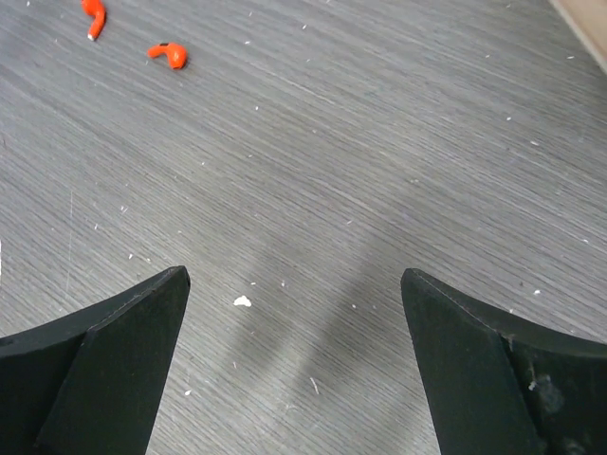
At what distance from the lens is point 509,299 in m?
0.21

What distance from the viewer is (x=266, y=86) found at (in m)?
0.26

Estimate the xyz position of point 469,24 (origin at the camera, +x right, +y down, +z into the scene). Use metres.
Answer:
(0.116, -0.140, 0.249)

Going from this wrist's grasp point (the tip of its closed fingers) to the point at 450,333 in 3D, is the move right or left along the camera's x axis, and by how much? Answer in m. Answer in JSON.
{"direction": "right", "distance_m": 0.044}

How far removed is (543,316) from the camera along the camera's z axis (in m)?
0.21

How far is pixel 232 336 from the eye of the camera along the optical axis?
0.741 feet

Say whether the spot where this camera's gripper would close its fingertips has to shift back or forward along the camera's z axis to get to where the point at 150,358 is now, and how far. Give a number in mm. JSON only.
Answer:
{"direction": "back", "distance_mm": 34}

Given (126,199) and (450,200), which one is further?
(126,199)

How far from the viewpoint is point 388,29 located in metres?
0.26

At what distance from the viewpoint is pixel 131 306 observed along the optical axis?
10.4 cm

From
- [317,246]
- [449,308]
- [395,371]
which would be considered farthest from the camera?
[317,246]

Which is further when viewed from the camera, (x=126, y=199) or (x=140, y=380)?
(x=126, y=199)

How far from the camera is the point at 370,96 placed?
0.25 meters

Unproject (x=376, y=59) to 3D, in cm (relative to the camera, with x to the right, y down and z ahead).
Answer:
(5.3, -11.7, 25.2)

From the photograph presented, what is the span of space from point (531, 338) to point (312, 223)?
165 millimetres

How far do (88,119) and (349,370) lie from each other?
25.2cm

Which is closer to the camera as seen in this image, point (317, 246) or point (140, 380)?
point (140, 380)

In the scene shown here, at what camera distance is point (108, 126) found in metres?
0.27

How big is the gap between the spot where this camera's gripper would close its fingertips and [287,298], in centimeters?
8.0

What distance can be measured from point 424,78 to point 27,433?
10.28 inches

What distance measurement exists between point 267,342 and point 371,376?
0.06 m

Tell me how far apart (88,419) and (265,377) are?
0.477 feet

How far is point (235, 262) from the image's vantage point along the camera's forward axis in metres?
0.23

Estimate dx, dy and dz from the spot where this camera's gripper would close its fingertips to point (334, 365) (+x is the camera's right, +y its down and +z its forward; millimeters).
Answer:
(23, 59, 66)

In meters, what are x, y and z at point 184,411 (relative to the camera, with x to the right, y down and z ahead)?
(-0.068, 0.107, 0.220)

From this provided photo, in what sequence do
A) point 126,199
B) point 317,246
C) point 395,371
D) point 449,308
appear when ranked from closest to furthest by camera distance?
point 449,308 < point 395,371 < point 317,246 < point 126,199
